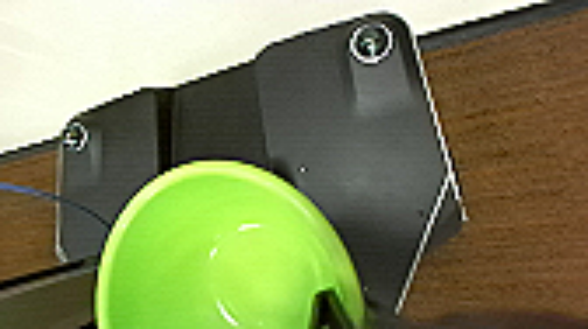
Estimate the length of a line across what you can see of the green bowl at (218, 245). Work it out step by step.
Physical size: about 11.2 cm
Opposite edges: (106, 245), (344, 245)
Apparent size = 344 - 106 = 238 px
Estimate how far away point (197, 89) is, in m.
0.58
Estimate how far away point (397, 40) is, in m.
0.42
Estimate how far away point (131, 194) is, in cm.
53.1
